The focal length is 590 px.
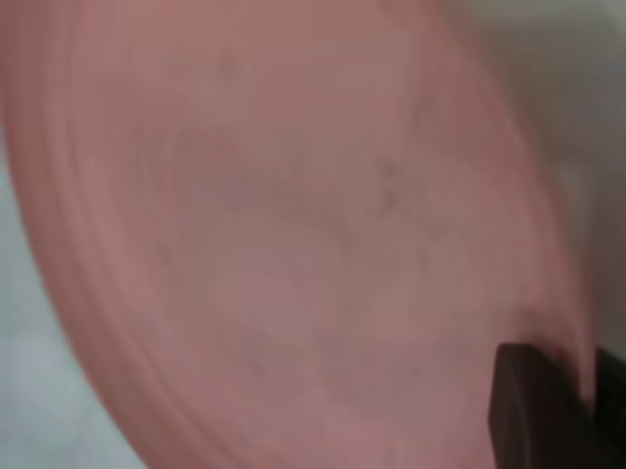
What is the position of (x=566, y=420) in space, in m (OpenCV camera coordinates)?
(0.039, 0.028, 0.091)

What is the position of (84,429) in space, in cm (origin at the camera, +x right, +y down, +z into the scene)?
(-13.1, 11.2, 35.4)

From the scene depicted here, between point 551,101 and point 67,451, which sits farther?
point 67,451

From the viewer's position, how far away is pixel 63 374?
0.36 metres

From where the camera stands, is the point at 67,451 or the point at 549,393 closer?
the point at 549,393

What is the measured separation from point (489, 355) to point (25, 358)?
36.1cm

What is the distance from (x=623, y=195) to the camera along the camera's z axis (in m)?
0.12

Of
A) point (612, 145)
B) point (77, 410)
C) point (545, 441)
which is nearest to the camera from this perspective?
point (545, 441)

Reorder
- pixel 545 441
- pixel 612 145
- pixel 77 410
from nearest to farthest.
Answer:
pixel 545 441, pixel 612 145, pixel 77 410

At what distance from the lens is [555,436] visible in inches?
3.41

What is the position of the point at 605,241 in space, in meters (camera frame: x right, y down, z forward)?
(0.062, 0.000, 0.124)

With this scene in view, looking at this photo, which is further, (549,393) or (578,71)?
(578,71)

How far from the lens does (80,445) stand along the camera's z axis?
362 millimetres

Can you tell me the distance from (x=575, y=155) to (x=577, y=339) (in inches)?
1.51

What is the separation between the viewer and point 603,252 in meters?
0.12

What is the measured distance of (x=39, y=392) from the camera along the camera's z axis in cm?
39.7

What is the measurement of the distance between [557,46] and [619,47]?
0.01 meters

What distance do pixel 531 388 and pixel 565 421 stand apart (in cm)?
1.1

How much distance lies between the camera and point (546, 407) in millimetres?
95

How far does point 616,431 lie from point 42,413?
0.38 m

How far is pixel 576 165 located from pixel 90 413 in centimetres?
30.6

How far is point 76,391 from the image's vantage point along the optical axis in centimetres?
35.2

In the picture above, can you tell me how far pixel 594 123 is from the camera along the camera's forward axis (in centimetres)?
12.2
